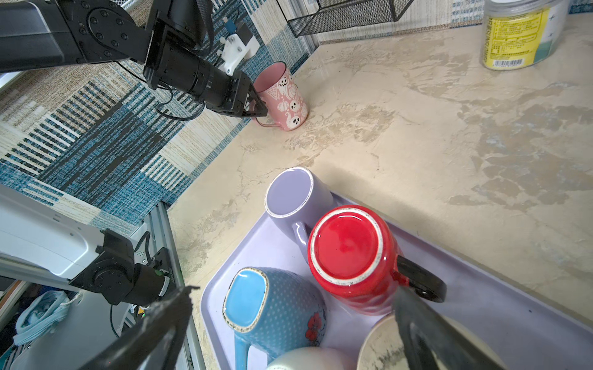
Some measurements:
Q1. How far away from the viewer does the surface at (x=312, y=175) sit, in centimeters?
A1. Depth: 26.4 cm.

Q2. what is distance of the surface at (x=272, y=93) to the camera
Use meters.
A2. Roughly 0.434 m.

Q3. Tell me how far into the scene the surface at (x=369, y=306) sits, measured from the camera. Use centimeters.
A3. About 19.4 cm from the camera.

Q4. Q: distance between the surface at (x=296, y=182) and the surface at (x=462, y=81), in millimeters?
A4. They're about 316 mm apart.

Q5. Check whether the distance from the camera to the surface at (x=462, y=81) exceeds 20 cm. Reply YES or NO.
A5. YES.

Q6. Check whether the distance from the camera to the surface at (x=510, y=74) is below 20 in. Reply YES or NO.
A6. YES.

